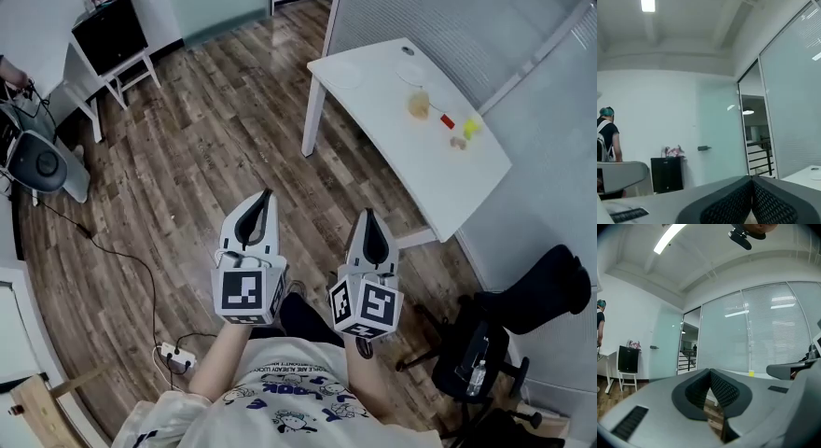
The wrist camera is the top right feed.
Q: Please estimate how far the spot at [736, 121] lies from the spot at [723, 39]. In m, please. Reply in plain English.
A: Measured in 3D, the distance from the spot at [736, 121] to the spot at [723, 39] is 1.945 meters.
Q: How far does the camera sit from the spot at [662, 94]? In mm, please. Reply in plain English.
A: The distance from the camera to the spot at [662, 94] is 2279 millimeters.
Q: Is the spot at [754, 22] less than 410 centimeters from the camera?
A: Yes.
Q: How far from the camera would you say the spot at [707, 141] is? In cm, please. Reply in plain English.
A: The range from the camera to the spot at [707, 141] is 214.7 centimeters.
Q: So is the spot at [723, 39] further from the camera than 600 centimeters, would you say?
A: No.
